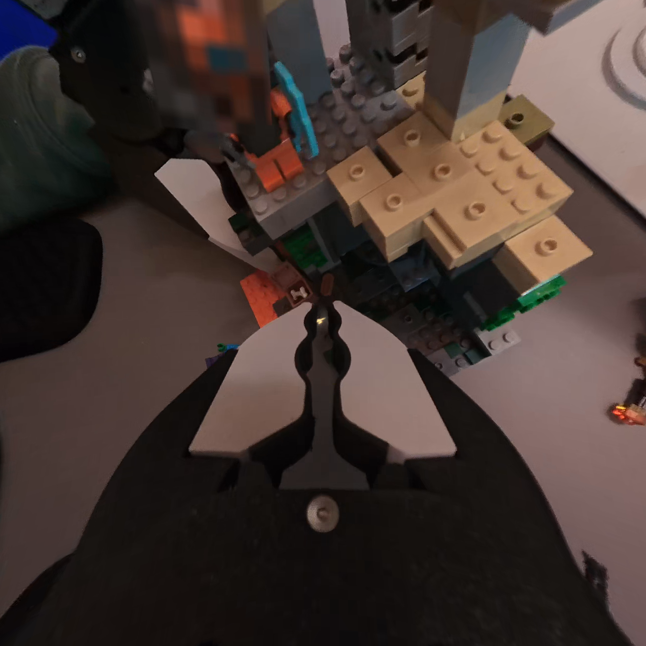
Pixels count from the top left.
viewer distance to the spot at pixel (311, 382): 17.8 cm
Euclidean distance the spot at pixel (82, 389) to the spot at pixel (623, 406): 35.8 cm
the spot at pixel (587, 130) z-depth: 16.5 cm
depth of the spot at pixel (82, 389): 22.4 cm
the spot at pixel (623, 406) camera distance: 13.3 cm
